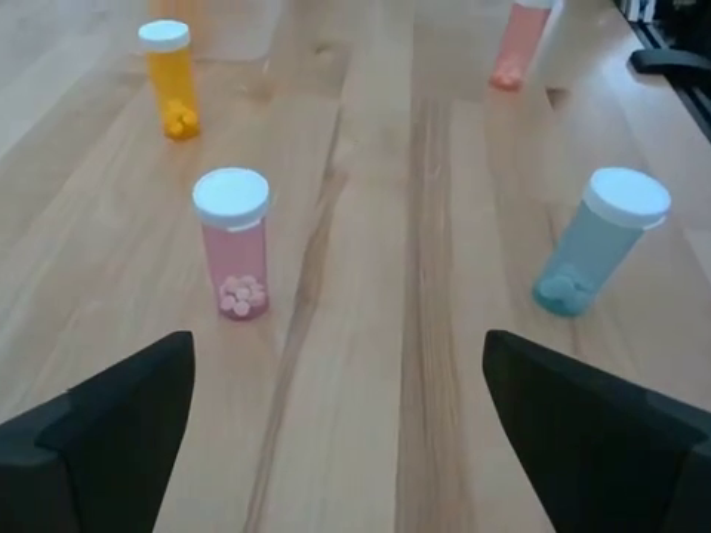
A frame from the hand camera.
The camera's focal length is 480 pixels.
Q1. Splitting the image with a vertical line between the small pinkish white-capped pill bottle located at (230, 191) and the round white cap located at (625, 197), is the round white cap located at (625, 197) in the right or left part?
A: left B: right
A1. B

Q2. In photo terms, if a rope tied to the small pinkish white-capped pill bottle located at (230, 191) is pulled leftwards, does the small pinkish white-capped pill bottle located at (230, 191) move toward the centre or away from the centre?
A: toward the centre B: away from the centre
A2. B

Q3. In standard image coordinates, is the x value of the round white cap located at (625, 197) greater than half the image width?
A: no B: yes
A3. B

